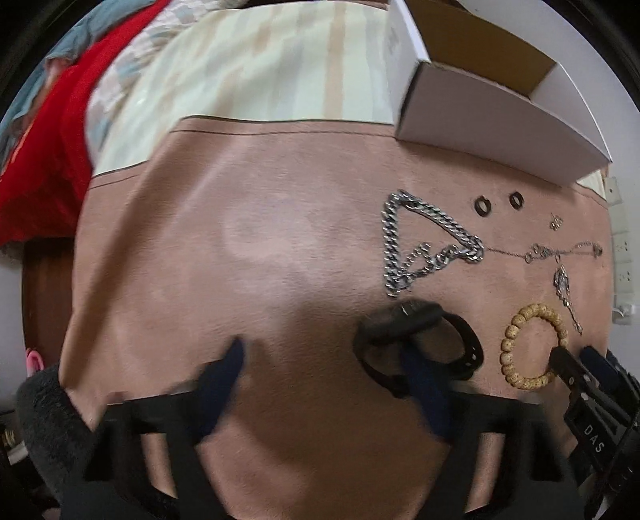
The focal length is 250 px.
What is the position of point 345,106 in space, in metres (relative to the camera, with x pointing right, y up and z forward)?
(0.016, 0.118, 0.146)

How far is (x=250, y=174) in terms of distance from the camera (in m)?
0.142

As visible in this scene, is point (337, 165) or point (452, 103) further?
point (337, 165)

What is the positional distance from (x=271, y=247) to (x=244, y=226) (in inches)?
0.85

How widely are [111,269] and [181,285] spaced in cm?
6.5

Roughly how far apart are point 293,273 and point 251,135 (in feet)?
0.329

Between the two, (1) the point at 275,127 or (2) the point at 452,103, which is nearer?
(2) the point at 452,103

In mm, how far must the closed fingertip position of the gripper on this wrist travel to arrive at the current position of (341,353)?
16

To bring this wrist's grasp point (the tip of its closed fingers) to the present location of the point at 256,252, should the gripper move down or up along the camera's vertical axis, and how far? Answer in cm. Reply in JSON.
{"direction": "up", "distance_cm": 4.6}

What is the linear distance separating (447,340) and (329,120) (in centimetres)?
16.2

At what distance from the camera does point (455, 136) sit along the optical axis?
5.02 inches

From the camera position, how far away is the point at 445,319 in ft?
0.426

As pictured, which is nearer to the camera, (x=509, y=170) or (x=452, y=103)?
(x=452, y=103)

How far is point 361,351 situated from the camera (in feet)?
0.430

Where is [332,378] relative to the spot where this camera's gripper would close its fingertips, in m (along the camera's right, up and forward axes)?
(0.006, -0.026, 0.001)

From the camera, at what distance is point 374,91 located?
0.482ft

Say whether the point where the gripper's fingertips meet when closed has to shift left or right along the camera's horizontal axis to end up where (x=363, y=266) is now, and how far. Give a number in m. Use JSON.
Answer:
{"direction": "right", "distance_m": 0.023}

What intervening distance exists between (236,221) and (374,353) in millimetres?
112

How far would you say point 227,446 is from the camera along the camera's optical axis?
129 mm

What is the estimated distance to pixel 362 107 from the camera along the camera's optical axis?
146 millimetres

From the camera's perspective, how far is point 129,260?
134mm

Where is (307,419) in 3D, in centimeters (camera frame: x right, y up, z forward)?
(-0.9, -8.9, 13.0)

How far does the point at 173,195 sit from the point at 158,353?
0.352 feet

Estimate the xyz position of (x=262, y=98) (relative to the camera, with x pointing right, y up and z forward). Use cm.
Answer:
(-4.3, 12.6, 14.2)

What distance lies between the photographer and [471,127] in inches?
4.46
